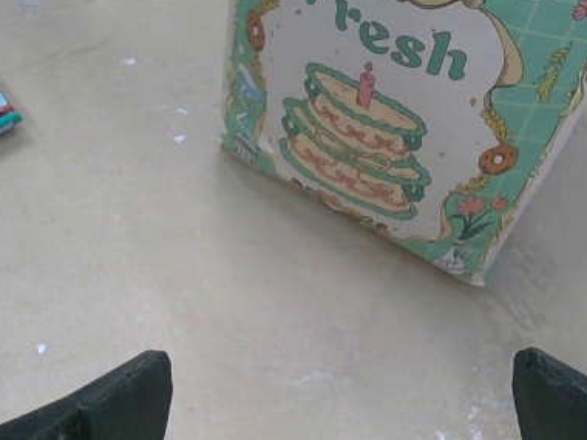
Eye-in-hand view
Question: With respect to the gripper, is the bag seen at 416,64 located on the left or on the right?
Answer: Right.

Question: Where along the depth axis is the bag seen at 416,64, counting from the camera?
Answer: Roughly 0.274 m.

